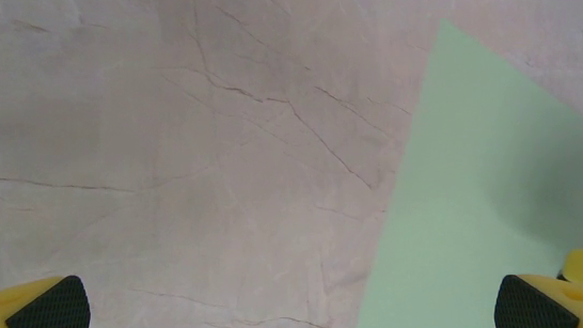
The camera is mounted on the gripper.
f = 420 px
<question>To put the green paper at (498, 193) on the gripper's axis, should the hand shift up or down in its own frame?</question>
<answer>down</answer>
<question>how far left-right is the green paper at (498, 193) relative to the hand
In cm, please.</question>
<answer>right: 12.4 cm</answer>
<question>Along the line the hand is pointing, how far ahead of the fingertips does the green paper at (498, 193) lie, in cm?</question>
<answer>roughly 13.8 cm</answer>
